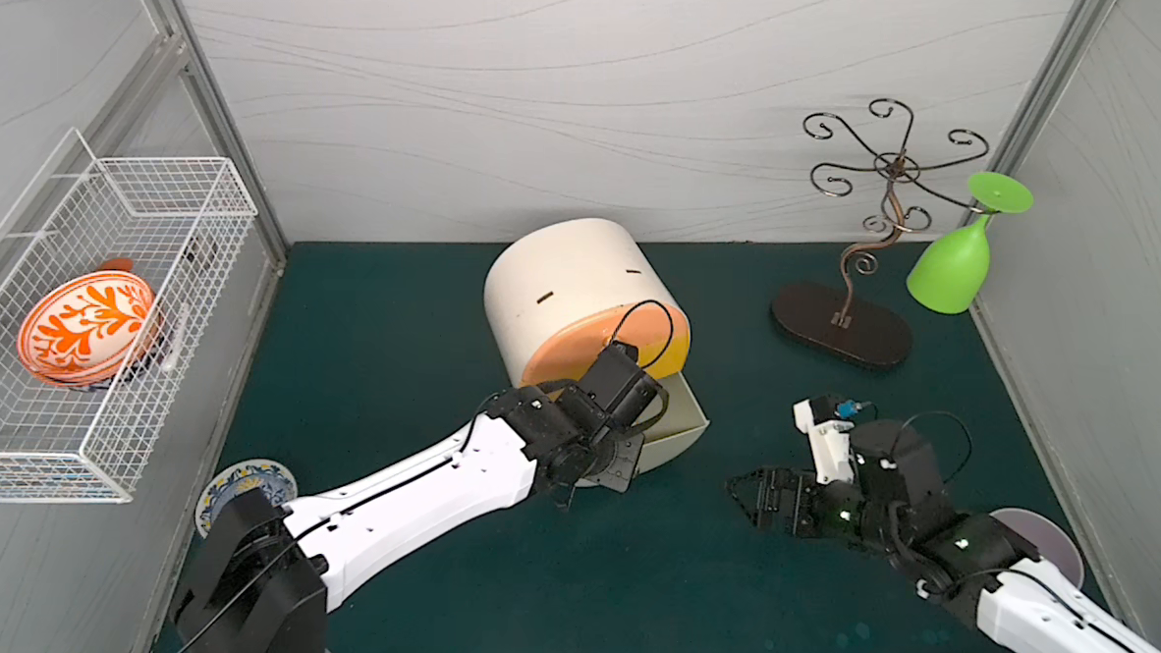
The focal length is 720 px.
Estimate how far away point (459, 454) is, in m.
0.528
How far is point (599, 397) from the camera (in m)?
0.632
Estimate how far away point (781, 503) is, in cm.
72.4
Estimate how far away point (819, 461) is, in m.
0.733
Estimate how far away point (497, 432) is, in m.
0.564
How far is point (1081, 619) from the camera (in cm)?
51.5
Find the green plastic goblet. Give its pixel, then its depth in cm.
(949, 278), 88.8 cm
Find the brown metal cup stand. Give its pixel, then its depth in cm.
(845, 325), 111.4 cm
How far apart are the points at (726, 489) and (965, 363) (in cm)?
53.7
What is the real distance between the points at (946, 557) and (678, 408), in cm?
40.1
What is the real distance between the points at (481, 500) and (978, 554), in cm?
40.1
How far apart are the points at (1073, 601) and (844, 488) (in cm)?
21.3
